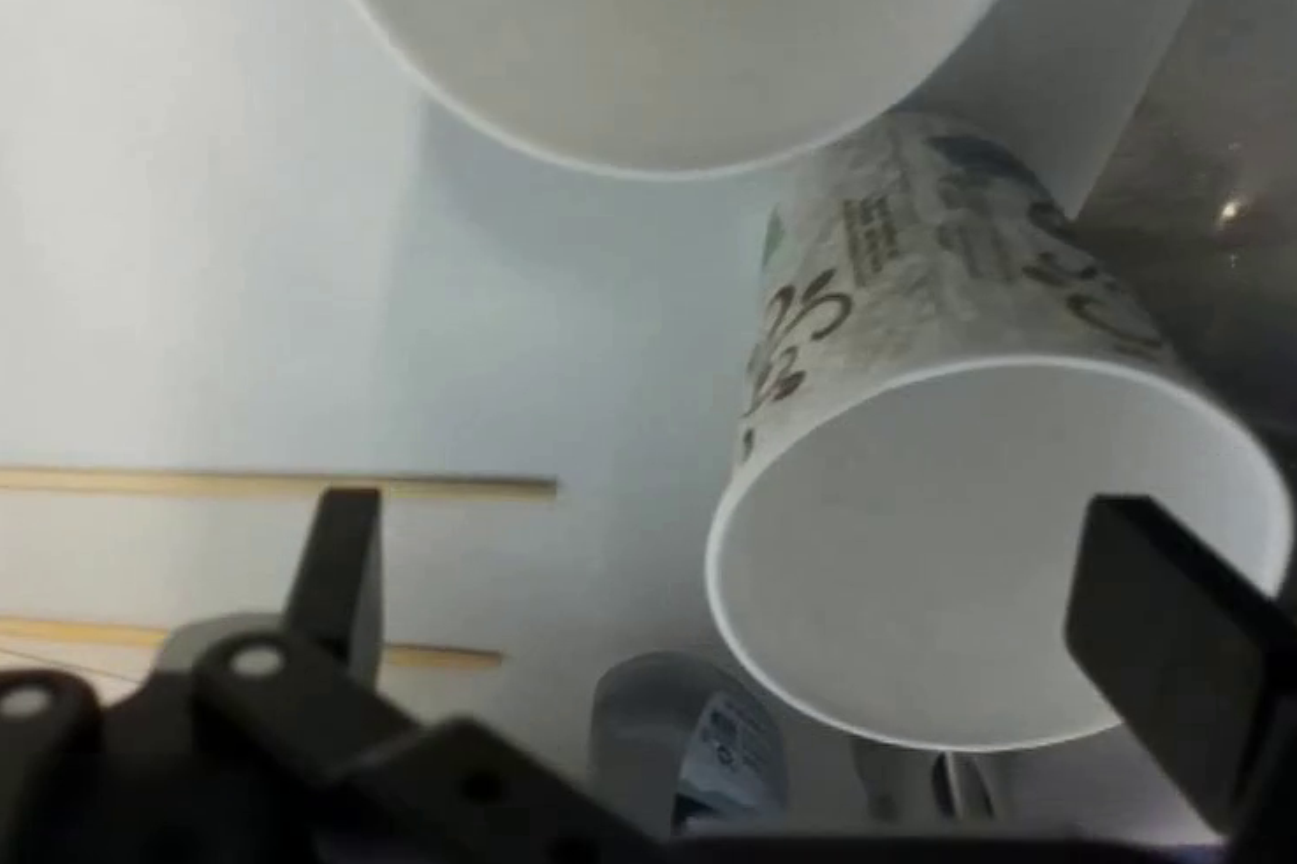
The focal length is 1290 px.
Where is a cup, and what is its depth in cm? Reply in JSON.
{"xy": [954, 419], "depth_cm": 25.5}
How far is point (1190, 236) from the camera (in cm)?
48.4
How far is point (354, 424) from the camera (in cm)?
35.6
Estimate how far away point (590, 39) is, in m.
0.196
